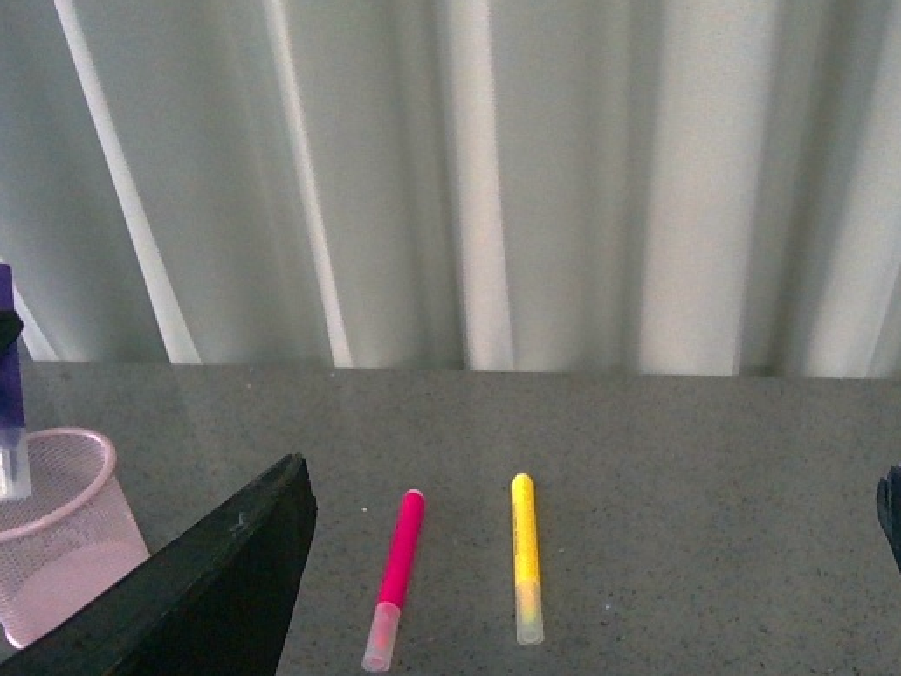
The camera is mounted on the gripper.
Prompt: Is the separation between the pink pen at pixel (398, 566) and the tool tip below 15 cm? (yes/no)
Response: no

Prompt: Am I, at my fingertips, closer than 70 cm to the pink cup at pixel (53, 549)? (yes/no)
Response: yes

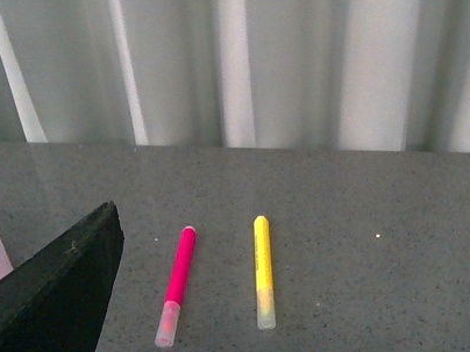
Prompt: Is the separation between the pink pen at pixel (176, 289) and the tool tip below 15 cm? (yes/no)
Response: no

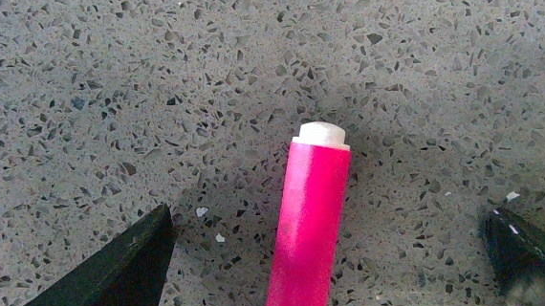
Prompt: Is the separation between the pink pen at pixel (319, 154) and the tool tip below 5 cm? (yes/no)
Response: yes

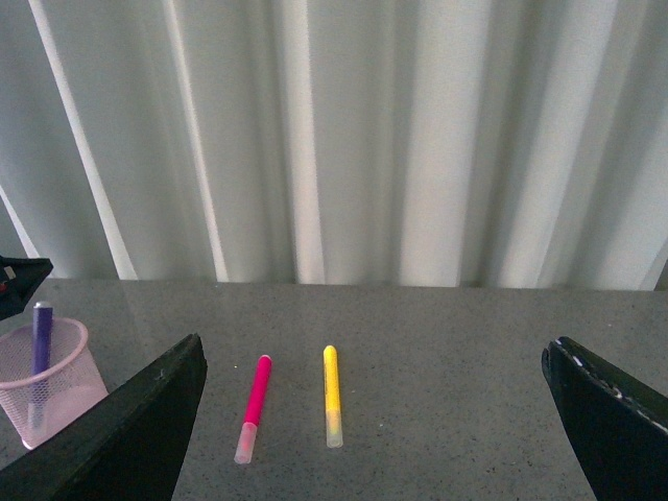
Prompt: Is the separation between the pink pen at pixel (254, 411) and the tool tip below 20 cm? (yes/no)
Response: no

